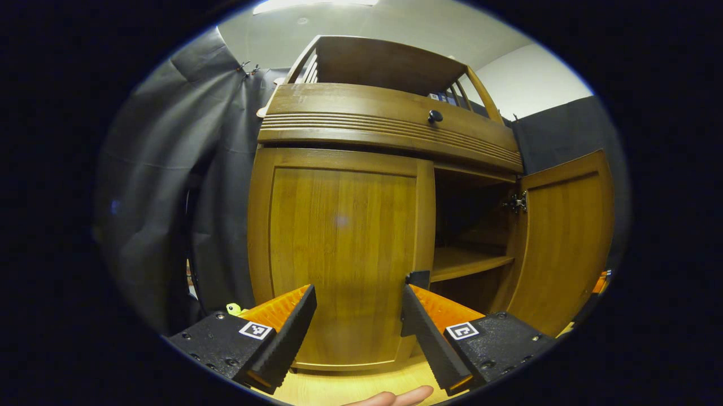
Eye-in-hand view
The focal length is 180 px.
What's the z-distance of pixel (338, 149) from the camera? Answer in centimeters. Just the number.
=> 24.1
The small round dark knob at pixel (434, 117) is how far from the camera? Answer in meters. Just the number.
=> 0.241
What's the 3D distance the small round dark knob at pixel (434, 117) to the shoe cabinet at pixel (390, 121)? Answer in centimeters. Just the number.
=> 7.6
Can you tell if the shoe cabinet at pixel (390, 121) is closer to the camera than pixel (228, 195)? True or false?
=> true
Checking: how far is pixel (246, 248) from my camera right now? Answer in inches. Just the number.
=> 20.2
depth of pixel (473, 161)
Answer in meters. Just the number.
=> 0.268
